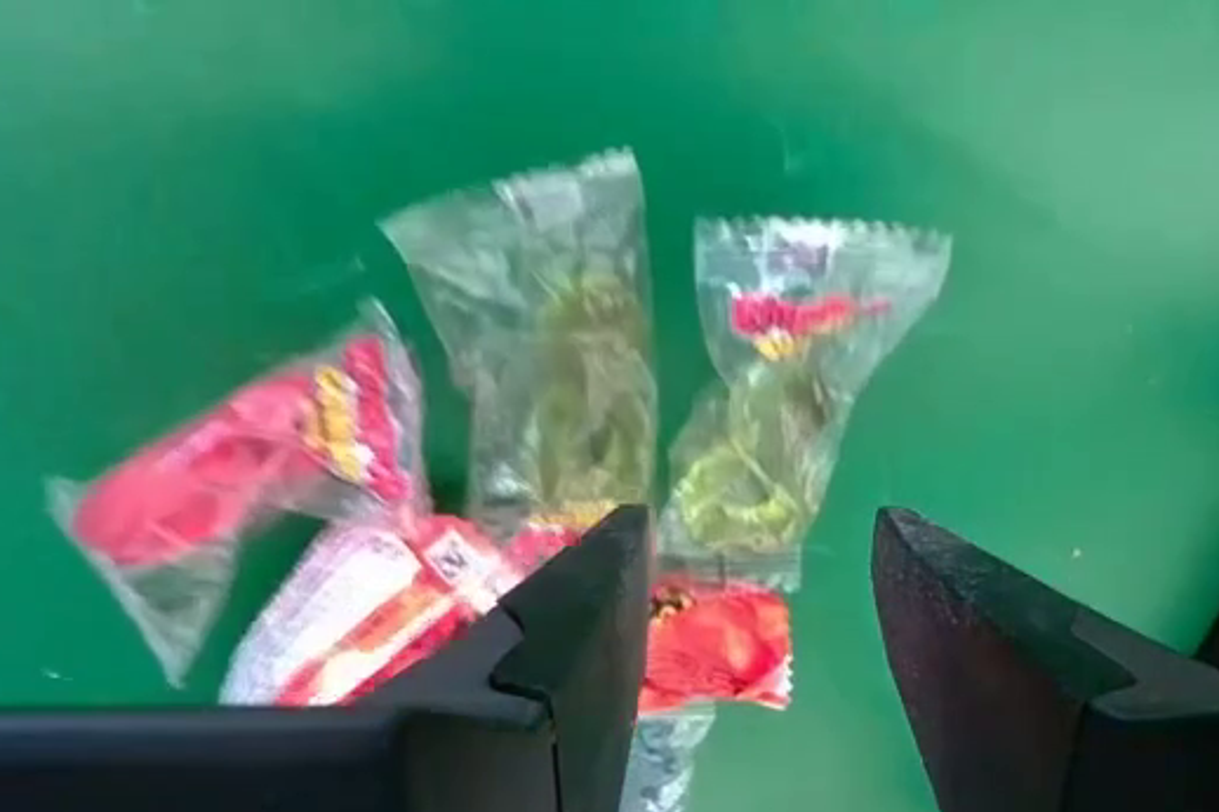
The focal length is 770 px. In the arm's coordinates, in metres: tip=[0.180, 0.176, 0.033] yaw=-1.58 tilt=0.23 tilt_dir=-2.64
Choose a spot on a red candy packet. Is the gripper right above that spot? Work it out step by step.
Red candy packet: pixel (302, 446)
Spot straight below the gripper: (752, 442)
Error right in the image ≈ -0.073 m
Error up in the image ≈ 0.005 m
Image right, in the arm's axes = (cos(yaw), sin(yaw)) = (cos(-1.58), sin(-1.58)) = (-0.009, -1.000)
Image up, in the arm's axes = (-sin(yaw), cos(yaw)) = (1.000, -0.009)
Move = error right * image right + error up * image up = -0.073 * (-0.009, -1.000) + 0.005 * (1.000, -0.009) = (0.006, 0.073) m
New position = tip + move = (0.180, 0.176) + (0.006, 0.073) = (0.186, 0.249) m
Distance to move = sqrt(0.006^2 + 0.073^2) = 0.073 m
Lined up (within 0.02 m)? 0.073 >= 0.02, so no
